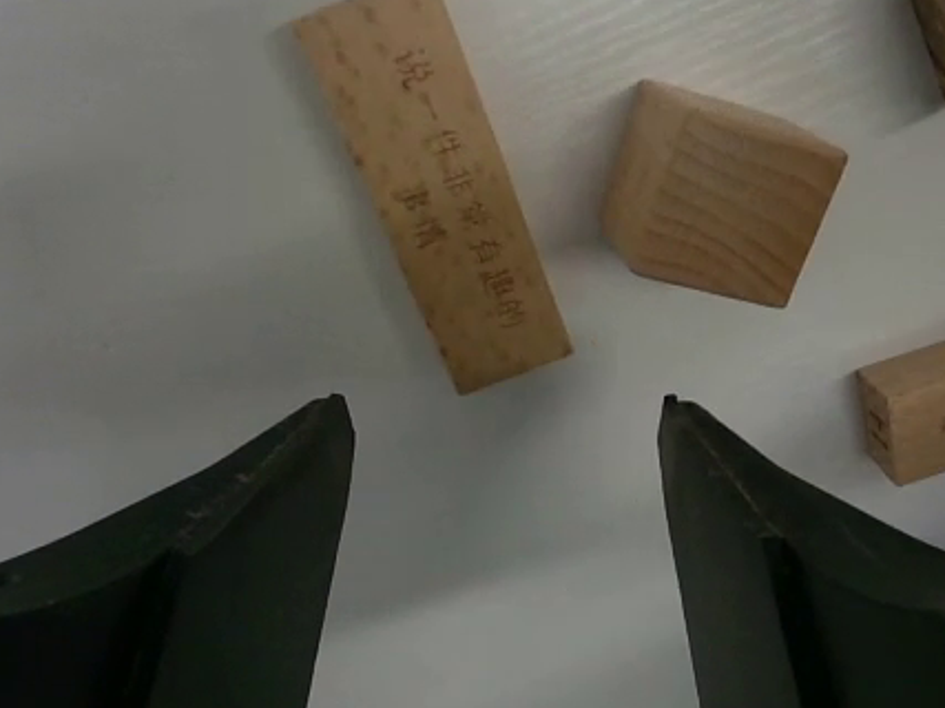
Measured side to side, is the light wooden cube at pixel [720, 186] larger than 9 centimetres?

no

